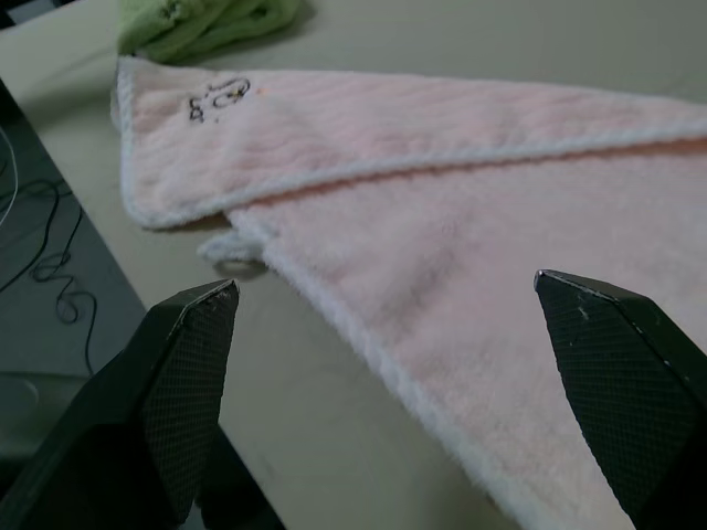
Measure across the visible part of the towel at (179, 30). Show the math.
Real size ≈ 12.8 cm
Edges: (119, 30), (272, 30)
Size in the image = 272 - 119 = 153 px
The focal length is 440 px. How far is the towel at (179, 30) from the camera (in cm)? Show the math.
Distance from the camera = focal length × real size / size in the image = 440 × 12.8 / 153 = 36.8 cm
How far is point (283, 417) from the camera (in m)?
0.16
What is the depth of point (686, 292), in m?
0.16
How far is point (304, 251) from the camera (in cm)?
20.2
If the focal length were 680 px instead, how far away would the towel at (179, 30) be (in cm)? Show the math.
Distance from the camera = focal length × real size / size in the image = 680 × 12.8 / 153 = 56.9 cm
